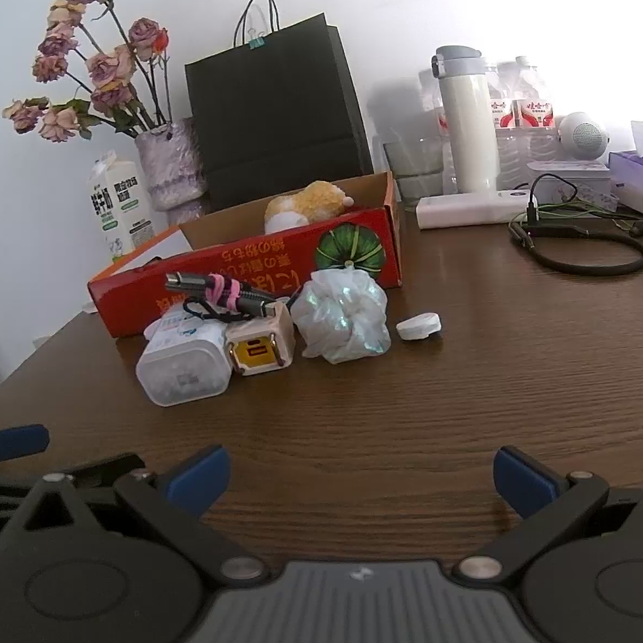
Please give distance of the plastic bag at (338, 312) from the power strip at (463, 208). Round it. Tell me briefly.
About 29cm, straight-line.
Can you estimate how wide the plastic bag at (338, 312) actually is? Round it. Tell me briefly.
Something like 6cm.
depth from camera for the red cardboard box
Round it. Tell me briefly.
Depth: 31cm.
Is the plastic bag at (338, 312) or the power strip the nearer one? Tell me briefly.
The plastic bag is nearer the lens.
